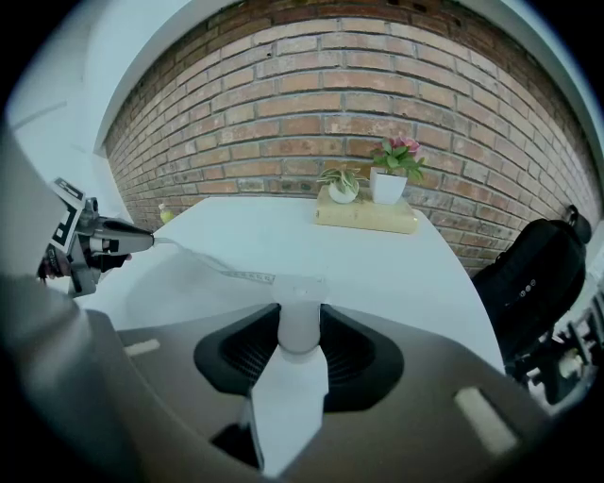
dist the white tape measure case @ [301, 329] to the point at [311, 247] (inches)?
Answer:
6.6 in
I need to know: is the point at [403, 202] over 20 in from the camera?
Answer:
no
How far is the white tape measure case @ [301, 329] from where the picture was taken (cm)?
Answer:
10.2 cm
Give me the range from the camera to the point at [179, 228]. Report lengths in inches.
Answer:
13.6 in
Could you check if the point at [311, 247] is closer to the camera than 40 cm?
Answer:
yes
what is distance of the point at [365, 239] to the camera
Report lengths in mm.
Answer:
268 mm
